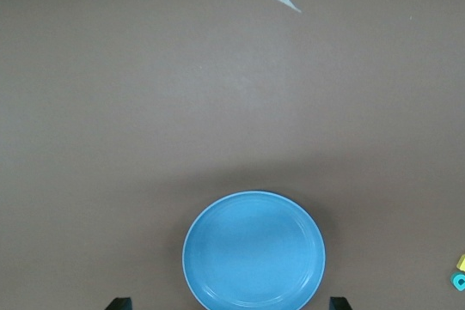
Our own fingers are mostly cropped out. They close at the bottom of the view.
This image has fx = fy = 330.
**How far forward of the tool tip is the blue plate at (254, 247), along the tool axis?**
12.1 in from the fingertips.

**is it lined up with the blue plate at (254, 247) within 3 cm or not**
nope

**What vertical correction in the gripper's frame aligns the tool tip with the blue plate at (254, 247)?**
It's 2.5 in down.

